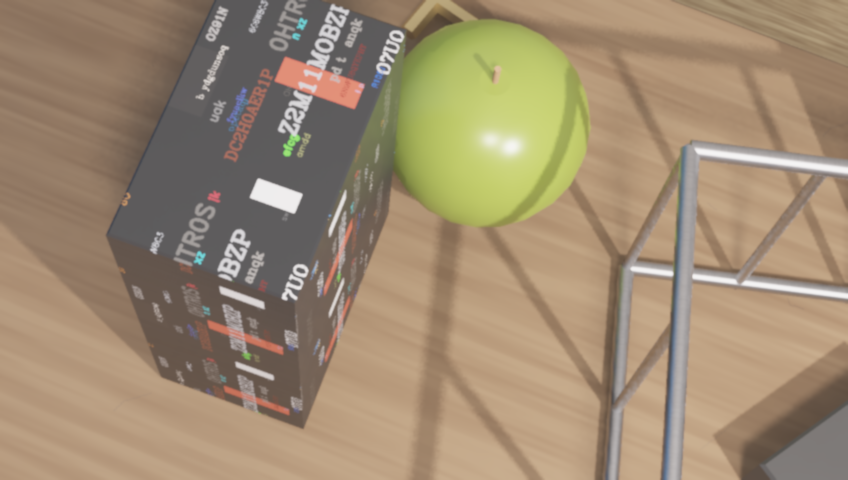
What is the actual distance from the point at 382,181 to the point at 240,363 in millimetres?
86

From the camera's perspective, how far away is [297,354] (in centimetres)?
50.3

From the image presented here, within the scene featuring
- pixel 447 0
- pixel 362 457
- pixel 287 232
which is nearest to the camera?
pixel 287 232

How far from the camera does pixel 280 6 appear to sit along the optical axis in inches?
19.07

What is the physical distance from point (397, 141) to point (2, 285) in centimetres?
16.9

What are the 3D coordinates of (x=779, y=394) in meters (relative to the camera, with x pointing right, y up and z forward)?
(0.142, -0.062, 0.618)

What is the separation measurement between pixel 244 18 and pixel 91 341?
0.183m

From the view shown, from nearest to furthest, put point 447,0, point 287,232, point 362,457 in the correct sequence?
point 287,232
point 362,457
point 447,0

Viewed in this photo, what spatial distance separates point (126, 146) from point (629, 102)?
0.696ft

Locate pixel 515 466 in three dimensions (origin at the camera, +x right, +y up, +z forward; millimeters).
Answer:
(36, -88, 601)

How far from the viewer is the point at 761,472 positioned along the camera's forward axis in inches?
22.83

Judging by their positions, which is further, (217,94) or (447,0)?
(447,0)

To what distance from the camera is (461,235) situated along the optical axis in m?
0.633

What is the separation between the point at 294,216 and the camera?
460mm

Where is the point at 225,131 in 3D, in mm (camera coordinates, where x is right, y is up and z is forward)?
(-60, 33, 469)

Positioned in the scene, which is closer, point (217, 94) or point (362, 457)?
point (217, 94)

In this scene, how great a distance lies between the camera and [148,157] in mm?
464

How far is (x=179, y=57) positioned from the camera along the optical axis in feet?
2.146

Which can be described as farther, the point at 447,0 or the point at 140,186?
the point at 447,0

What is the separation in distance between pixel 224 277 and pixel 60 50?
23.8cm

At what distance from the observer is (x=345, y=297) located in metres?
0.584

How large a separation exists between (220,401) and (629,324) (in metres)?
0.165

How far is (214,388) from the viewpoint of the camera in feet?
1.935
